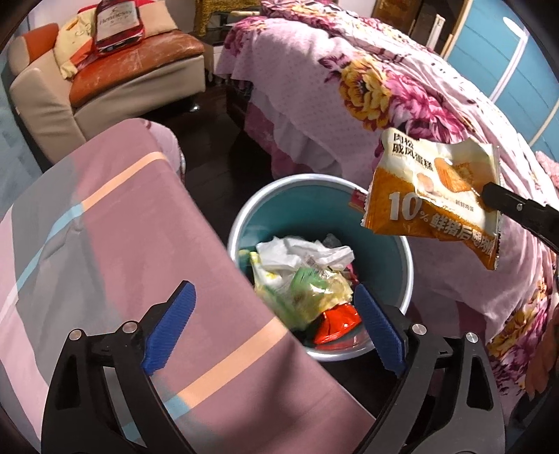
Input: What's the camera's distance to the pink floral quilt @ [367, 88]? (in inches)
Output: The pink floral quilt @ [367, 88] sits about 10.2 in away.
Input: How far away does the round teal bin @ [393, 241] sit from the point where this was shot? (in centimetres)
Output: It's about 26.9 cm away.
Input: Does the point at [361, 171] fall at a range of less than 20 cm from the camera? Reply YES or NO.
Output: NO
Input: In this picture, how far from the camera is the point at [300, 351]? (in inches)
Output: Around 5.5 in.
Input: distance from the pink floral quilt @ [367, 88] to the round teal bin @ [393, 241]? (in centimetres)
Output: Around 23.7 cm.
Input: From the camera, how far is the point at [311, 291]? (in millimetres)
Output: The depth is 248 mm.
